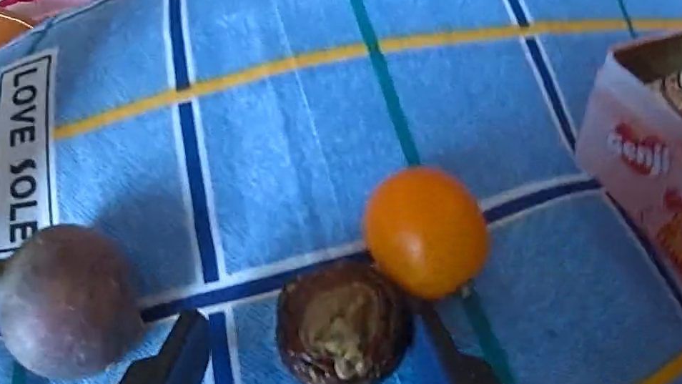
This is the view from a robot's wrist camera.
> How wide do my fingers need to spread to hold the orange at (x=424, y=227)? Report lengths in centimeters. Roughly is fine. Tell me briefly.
Measured across, the orange at (x=424, y=227) comes to 3 cm.
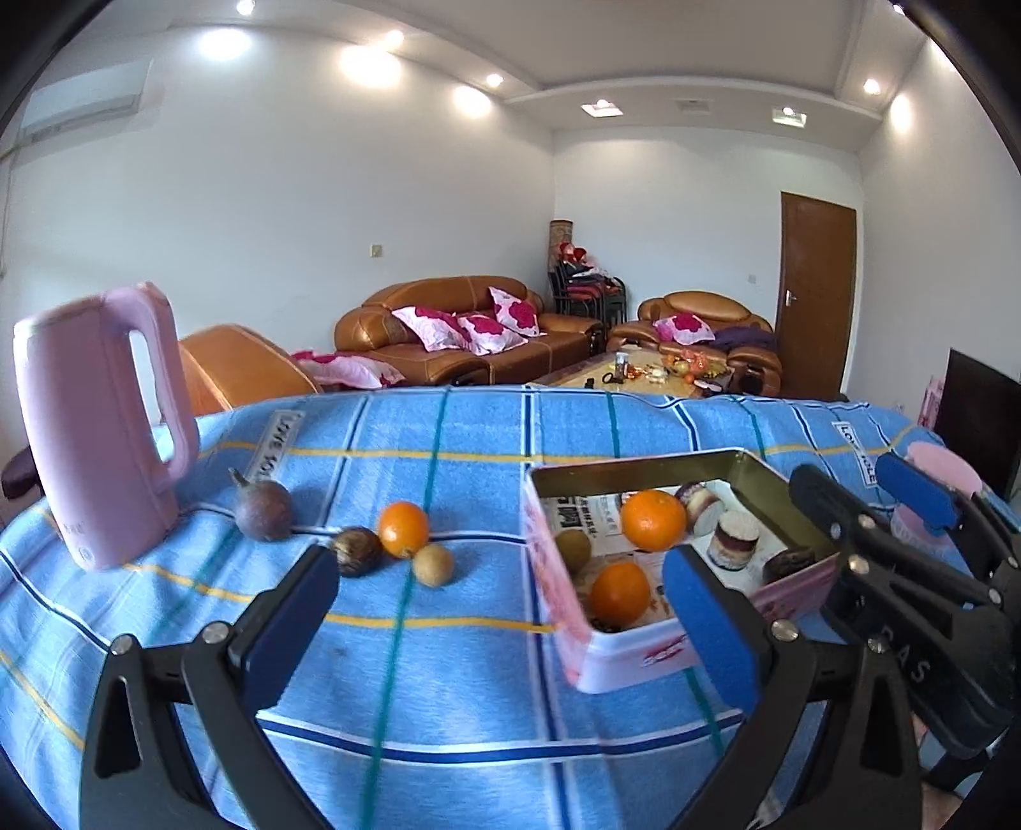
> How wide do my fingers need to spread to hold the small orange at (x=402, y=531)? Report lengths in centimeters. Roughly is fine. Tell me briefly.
Measured across, the small orange at (x=402, y=531) comes to 3 cm.
